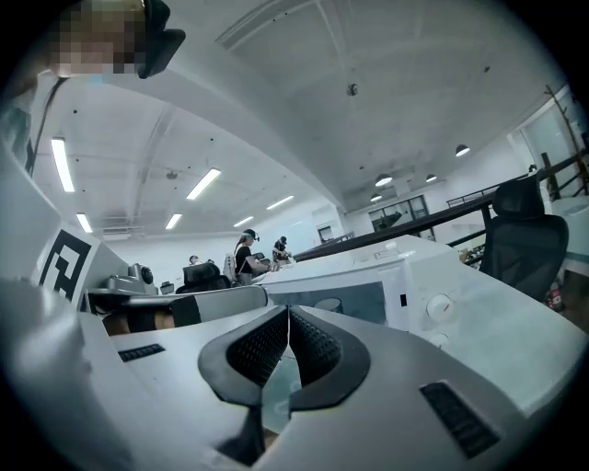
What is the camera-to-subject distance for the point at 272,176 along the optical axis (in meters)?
4.25

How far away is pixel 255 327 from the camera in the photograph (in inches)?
2.83

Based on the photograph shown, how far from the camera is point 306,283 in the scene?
280mm

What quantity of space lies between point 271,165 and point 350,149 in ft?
7.20

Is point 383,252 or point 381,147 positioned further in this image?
point 381,147

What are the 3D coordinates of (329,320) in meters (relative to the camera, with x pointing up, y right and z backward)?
(-0.054, 0.024, -0.080)

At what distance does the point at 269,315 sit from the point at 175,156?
3.61m

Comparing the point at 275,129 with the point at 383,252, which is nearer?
the point at 383,252

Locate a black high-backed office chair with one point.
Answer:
(522,244)

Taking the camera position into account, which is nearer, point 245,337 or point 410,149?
point 245,337

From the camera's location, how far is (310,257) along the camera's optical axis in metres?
1.10

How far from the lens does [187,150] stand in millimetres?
2170

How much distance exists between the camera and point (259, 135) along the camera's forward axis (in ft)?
3.73

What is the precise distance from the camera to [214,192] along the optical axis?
398.5 centimetres

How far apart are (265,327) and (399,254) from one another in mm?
244

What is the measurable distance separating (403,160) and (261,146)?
5349 millimetres

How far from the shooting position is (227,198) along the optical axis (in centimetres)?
458.2

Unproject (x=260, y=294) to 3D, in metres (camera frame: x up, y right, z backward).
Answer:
(-0.052, -0.028, -0.117)
